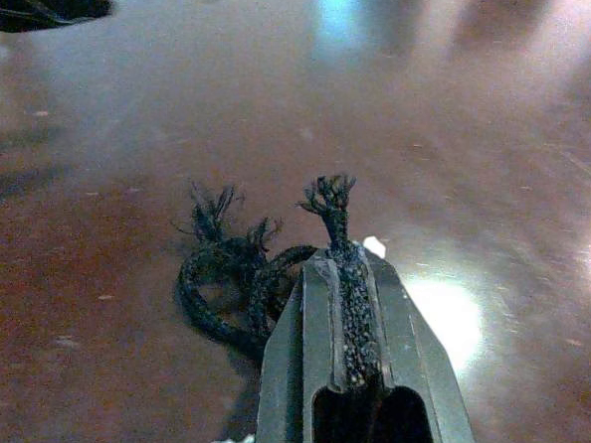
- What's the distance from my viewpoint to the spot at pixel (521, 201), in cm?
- 16.0 centimeters
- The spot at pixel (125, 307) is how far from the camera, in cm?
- 11.9 centimeters
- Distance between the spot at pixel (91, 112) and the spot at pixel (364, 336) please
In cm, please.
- 18.9 centimeters
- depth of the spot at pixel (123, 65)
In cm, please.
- 23.9 centimeters
